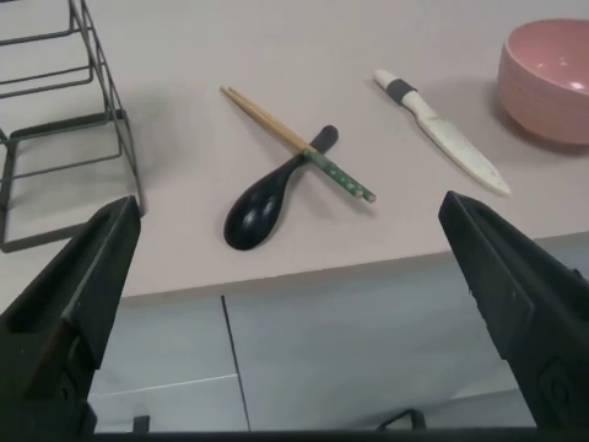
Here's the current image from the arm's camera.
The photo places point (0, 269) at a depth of 29.0 centimeters.
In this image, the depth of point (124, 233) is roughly 11.2 centimeters.
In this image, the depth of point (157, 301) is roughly 28.7 centimeters.
